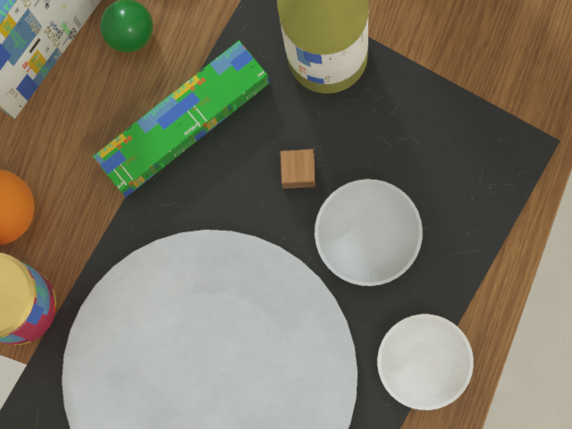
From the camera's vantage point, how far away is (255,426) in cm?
148.5

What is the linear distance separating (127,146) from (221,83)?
103 mm

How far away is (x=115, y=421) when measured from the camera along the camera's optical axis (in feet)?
4.876

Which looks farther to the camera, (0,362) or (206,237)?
(0,362)

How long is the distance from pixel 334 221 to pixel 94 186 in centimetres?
22.8

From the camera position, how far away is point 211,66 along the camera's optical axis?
150.1cm

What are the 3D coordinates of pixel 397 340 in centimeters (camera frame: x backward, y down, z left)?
(-148.2, 11.4, -10.1)

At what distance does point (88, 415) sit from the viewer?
4.863ft

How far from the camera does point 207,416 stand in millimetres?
1488

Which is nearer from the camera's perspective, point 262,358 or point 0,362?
point 262,358

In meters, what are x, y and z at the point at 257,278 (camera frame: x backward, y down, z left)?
(-1.498, 0.059, 0.026)

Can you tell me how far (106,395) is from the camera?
149.0cm

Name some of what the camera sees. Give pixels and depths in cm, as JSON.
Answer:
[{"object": "block", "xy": [298, 169], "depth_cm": 149.1}, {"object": "bowl", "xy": [368, 232], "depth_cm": 150.6}]

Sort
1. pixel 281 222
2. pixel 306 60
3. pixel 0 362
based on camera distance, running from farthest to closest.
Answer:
pixel 0 362
pixel 281 222
pixel 306 60

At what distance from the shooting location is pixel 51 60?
1.532 meters

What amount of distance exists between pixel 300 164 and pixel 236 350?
0.594ft

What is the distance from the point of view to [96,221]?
1.525 meters

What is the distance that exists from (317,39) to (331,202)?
0.655 ft
